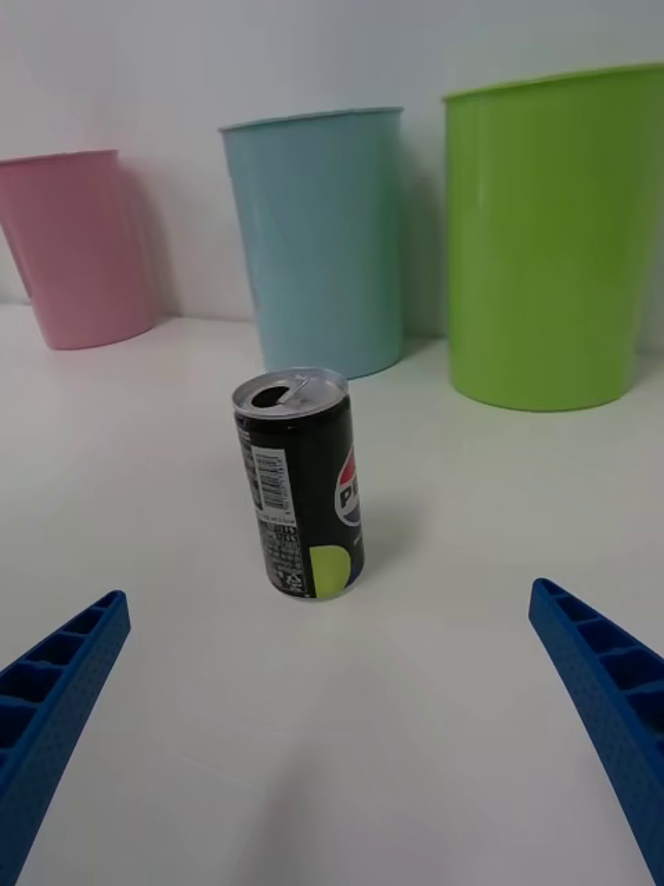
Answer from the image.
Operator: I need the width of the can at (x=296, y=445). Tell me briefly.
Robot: About 4.8 centimeters across.
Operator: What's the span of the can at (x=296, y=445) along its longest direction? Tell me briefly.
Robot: It's about 11.1 centimeters long.
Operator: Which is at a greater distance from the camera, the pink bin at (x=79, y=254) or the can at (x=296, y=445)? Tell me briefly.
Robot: Probably the pink bin.
